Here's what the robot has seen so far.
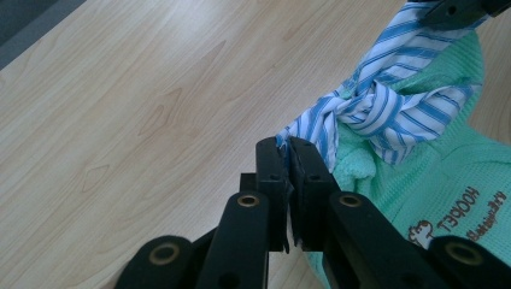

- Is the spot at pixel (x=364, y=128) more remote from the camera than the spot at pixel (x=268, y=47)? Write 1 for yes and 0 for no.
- 0
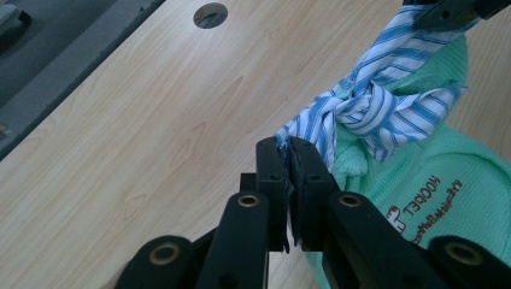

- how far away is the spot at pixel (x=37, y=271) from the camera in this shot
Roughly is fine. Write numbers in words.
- two hundred fifty-five millimetres
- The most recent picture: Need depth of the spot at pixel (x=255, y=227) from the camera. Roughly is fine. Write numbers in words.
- sixty-one millimetres
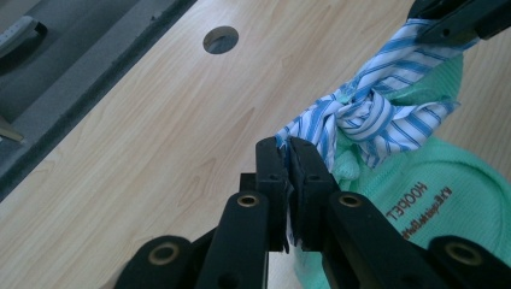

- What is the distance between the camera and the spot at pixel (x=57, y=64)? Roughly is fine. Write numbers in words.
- one thousand one hundred ninety-two millimetres
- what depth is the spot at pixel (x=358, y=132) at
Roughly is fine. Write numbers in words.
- one hundred ten millimetres
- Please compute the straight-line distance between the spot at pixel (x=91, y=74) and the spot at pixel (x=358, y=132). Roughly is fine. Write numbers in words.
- one thousand three hundred two millimetres
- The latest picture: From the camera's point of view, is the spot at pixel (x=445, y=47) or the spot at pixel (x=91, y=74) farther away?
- the spot at pixel (x=91, y=74)
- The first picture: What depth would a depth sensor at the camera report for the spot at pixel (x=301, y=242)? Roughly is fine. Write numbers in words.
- seventy-nine millimetres
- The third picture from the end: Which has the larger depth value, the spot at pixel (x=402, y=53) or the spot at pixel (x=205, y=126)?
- the spot at pixel (x=205, y=126)
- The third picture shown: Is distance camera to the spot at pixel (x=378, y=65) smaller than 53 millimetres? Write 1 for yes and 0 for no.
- 0
